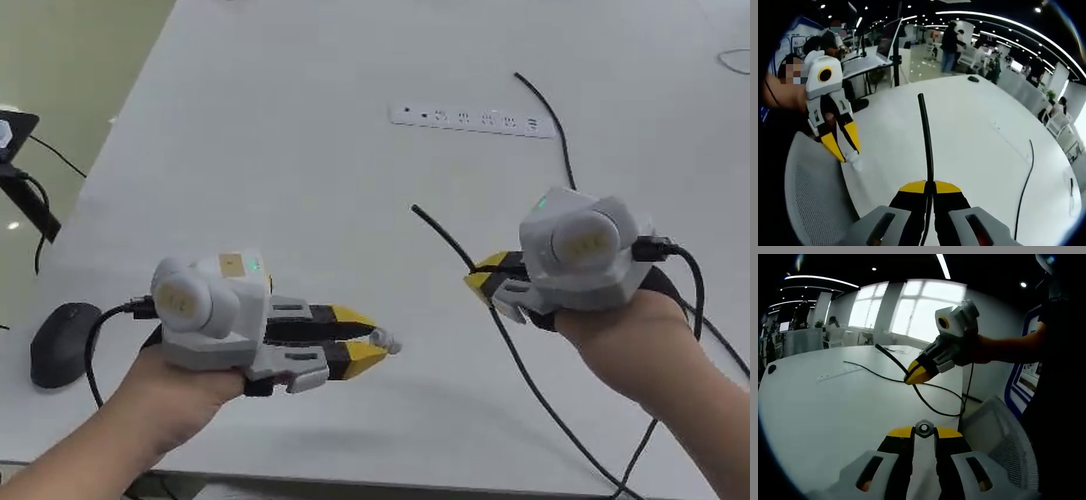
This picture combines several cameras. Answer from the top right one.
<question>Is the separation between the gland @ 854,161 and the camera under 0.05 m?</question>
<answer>Nope</answer>
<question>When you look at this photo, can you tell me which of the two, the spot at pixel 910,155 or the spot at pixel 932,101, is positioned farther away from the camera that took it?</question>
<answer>The spot at pixel 932,101 is deeper.</answer>
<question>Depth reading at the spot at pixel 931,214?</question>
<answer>Approximately 0.193 m.</answer>
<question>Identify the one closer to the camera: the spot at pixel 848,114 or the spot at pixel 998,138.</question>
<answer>I'd say the spot at pixel 848,114.</answer>
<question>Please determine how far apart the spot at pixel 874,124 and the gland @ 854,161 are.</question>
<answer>0.271 m</answer>
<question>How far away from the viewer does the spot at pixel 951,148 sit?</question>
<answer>Approximately 0.335 m.</answer>
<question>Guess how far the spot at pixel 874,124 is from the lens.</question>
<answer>The spot at pixel 874,124 sits about 0.382 m away.</answer>
